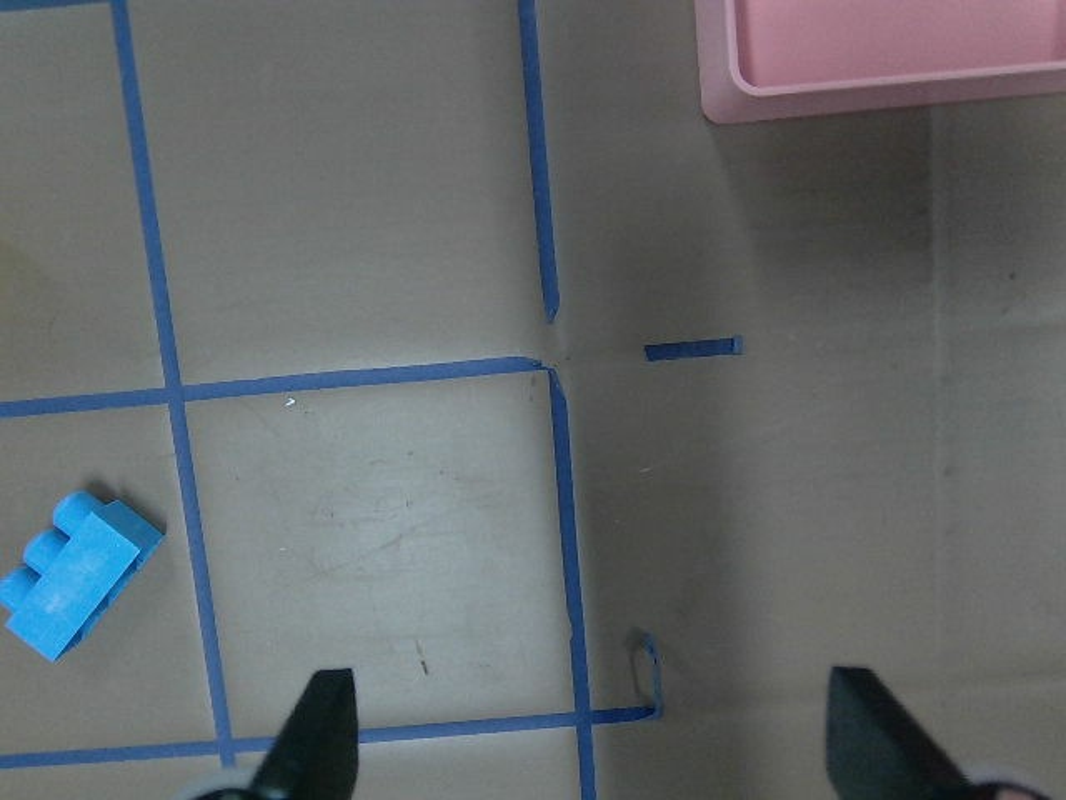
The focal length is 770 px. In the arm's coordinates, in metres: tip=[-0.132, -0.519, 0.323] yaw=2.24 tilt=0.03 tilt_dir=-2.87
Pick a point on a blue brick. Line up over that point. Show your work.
Blue brick: pixel (84, 559)
Spot straight below the gripper: (555, 447)
Error right in the picture ≈ -0.289 m
Error up in the picture ≈ -0.058 m
Picture right, in the arm's axes = (cos(yaw), sin(yaw)) = (cos(2.24), sin(2.24)) = (-0.620, 0.784)
Picture up, in the arm's axes = (-sin(yaw), cos(yaw)) = (-0.784, -0.620)
Move = error right × picture right + error up × picture up = -0.289 × (-0.620, 0.784) + (-0.058) × (-0.784, -0.620) = (0.225, -0.191) m
New position = tip + move = (-0.132, -0.519) + (0.225, -0.191) = (0.093, -0.710) m
Distance to move = √(0.225² + (-0.191)²) = 0.295 m
Lined up before moving (within 0.02 m)? 0.295 ≥ 0.02, so no
